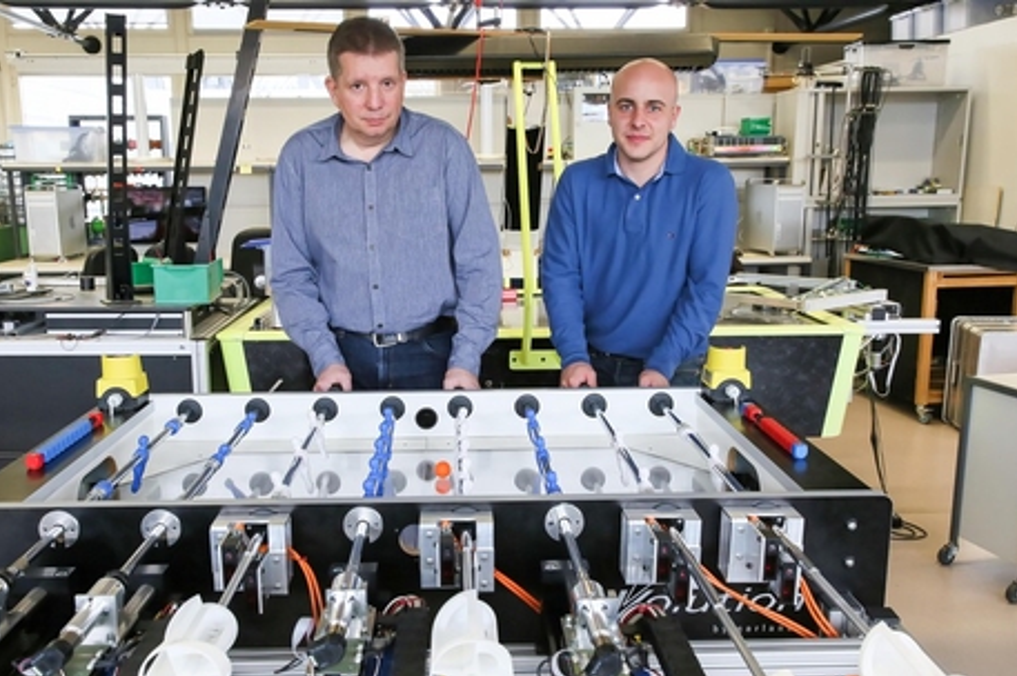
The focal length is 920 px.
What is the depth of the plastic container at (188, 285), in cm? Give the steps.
Edges: (153, 286), (223, 280)
Real span ≈ 23.7 cm
Apparent span = √((223 - 153)² + (286 - 280)²) = 70 px
Depth = focal length · real span / apparent span = 920 · 23.7 / 70 = 311.5 cm
